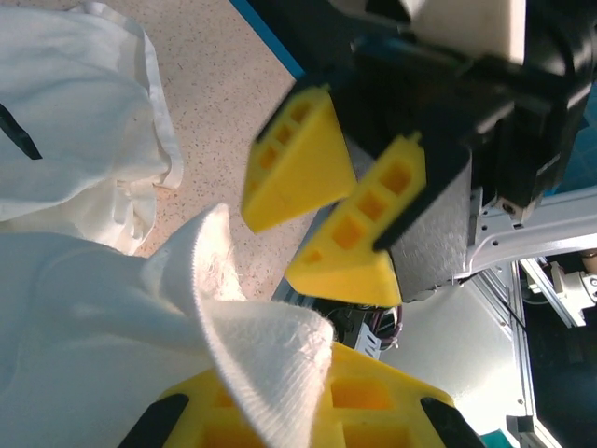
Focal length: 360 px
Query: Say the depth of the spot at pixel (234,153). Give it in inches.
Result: 17.0 in.
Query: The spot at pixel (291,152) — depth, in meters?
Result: 0.147 m.
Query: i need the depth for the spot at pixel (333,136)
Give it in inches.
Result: 6.1 in.
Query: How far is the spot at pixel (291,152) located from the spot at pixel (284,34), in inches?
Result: 22.1 in.
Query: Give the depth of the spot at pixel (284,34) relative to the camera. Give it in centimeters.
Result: 62.2 cm.
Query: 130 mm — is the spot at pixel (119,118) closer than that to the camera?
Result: No.
